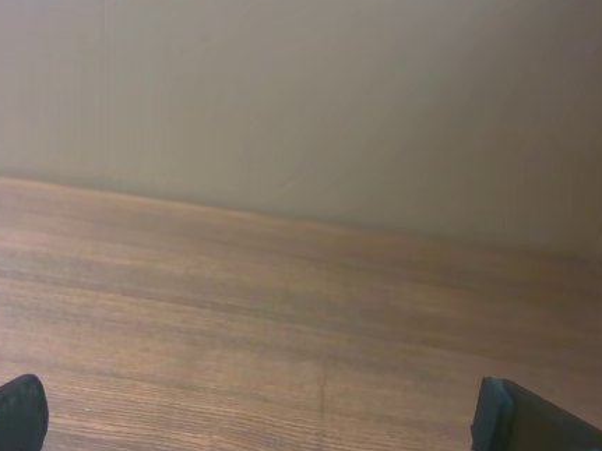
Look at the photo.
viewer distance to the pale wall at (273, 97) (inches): 23
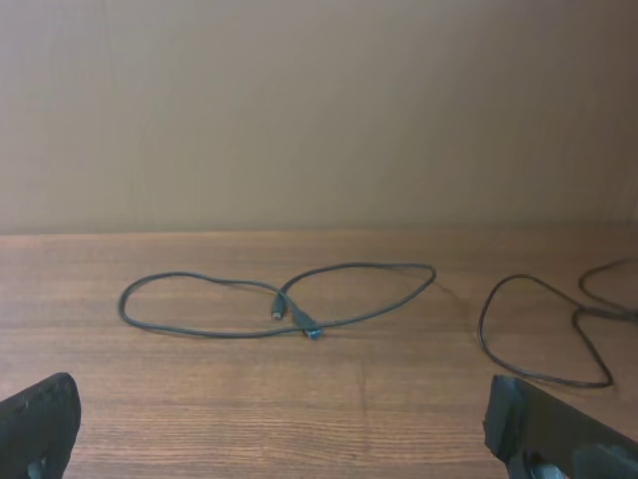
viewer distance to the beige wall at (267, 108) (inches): 22
